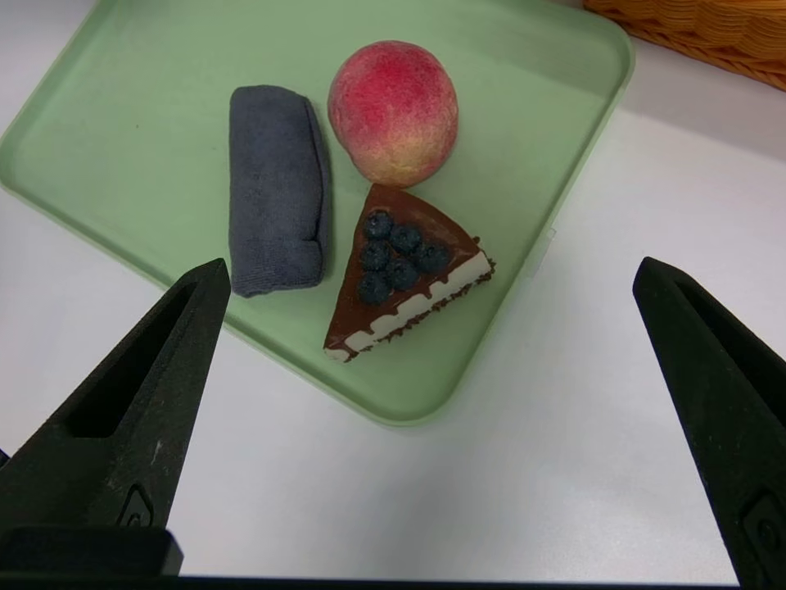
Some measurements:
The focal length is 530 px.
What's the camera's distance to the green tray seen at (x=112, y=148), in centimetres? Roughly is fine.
It's roughly 38 cm from the lens.
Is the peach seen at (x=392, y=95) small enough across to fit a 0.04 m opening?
No.
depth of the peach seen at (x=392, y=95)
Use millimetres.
It's about 260 mm away.
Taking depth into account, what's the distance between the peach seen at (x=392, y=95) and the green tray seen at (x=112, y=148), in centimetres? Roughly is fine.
Best guess: 23 cm.
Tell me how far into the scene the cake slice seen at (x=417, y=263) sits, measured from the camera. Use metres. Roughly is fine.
It's about 0.26 m away.
